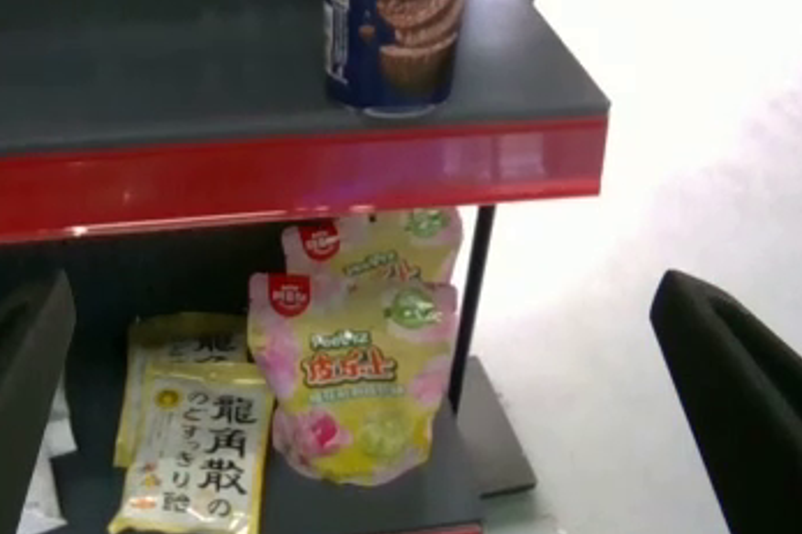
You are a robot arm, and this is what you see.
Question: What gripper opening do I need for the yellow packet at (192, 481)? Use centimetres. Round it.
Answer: Approx. 12 cm.

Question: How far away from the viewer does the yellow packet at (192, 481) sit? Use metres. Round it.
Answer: Approx. 0.71 m.

